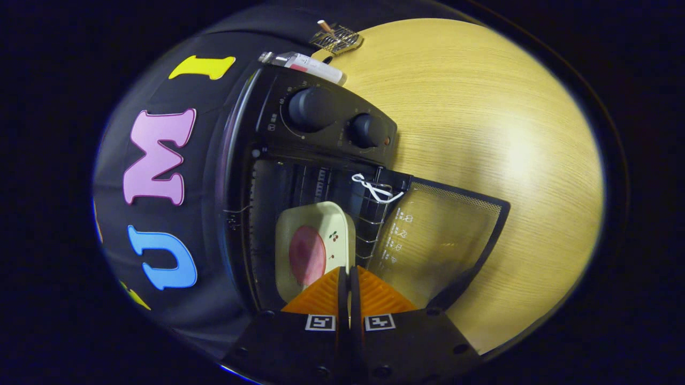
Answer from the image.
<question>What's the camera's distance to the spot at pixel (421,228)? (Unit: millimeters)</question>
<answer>207 millimeters</answer>
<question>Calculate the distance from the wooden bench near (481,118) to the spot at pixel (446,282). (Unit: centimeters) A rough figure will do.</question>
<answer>24 centimeters</answer>
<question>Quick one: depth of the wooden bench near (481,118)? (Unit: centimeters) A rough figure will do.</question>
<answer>14 centimeters</answer>
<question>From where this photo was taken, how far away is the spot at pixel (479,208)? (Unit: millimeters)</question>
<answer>157 millimeters</answer>
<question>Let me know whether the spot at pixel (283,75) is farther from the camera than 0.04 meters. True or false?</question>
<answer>true</answer>
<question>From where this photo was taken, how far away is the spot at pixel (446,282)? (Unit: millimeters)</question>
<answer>178 millimeters</answer>
